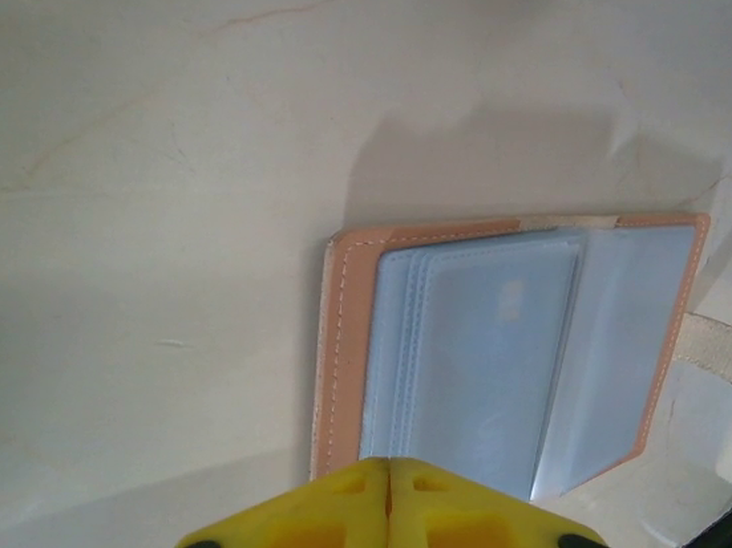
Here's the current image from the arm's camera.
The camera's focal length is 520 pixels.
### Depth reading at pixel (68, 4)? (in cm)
7.5

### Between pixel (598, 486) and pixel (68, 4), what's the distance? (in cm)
24.2

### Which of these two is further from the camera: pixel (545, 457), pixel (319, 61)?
pixel (545, 457)

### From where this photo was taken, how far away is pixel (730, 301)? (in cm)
23.8

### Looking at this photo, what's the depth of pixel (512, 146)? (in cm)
13.1

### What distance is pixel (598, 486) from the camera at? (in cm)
22.1

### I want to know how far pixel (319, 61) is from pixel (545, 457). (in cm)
13.7

